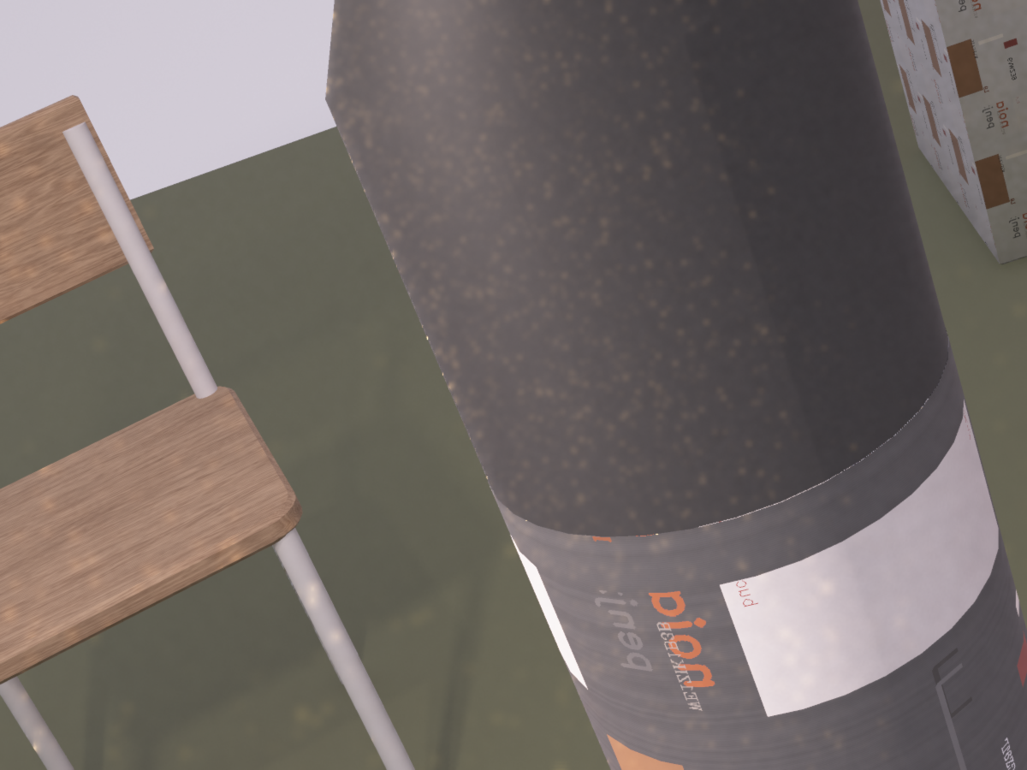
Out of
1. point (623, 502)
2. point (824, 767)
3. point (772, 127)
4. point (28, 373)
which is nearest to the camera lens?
point (772, 127)

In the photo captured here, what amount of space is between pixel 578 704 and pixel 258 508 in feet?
1.711

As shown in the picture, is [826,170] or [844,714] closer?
[826,170]

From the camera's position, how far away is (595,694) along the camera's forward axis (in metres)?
0.304

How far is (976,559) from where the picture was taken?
288 mm

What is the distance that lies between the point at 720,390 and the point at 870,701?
6.8cm

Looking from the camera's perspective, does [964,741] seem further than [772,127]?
Yes

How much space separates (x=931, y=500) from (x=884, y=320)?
0.115ft

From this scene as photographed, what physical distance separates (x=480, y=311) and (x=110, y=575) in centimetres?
147.8

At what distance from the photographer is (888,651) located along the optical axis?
278 mm

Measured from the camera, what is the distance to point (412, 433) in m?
2.778

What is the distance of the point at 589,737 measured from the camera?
1.913 metres

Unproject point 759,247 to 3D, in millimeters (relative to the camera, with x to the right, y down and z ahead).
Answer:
(37, -21, 245)

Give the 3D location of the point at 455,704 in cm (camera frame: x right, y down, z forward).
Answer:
(-7.3, 40.4, 206.1)

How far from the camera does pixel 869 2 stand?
393.9 cm

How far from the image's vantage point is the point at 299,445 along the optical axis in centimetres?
289.6

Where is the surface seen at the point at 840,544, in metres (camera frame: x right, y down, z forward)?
(0.054, 0.026, 0.268)

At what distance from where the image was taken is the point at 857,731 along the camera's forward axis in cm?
28.3

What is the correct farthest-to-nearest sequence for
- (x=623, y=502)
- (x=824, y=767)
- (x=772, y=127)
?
(x=824, y=767)
(x=623, y=502)
(x=772, y=127)

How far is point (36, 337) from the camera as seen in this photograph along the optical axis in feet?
13.002

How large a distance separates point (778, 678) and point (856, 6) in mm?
112

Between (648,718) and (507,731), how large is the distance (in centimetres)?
172.3
